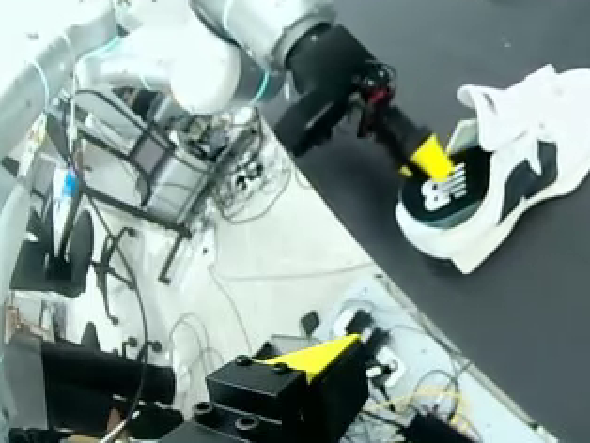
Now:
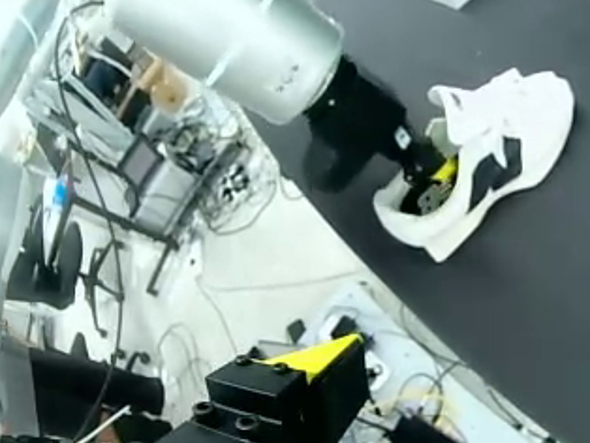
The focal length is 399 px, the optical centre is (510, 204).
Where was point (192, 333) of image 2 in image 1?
[204, 323]
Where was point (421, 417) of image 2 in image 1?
[437, 415]
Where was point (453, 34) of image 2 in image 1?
[479, 24]
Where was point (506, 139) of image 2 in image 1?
[541, 144]
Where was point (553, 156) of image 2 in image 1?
[589, 161]
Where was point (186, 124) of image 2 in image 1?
[199, 112]
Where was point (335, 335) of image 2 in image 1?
[349, 329]
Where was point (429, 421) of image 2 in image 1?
[444, 419]
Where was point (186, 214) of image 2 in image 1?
[199, 203]
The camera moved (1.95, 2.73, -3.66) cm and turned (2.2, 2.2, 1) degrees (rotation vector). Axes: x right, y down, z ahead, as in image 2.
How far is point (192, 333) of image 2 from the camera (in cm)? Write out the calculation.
Match in image 1: (204, 323)
Lens distortion: too large to triangulate
Estimated depth ≈ 137.9 cm
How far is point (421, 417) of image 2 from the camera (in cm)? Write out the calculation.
Match in image 1: (437, 415)
Lens distortion: too large to triangulate
Estimated depth ≈ 101.7 cm
